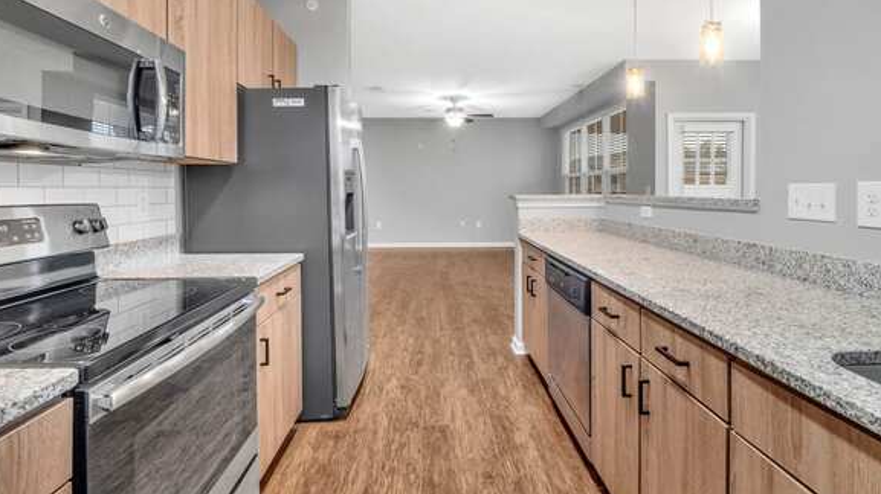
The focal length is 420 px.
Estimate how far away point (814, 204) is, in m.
1.322
